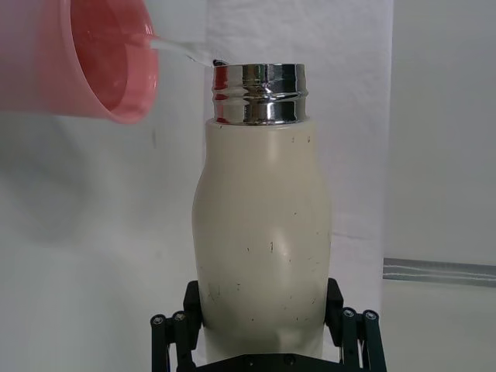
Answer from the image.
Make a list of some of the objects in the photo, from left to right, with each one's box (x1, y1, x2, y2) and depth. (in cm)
- pink plastic cup: [0, 0, 158, 124]; 11.0 cm
- white paper sheet: [207, 0, 392, 310]; 51.4 cm

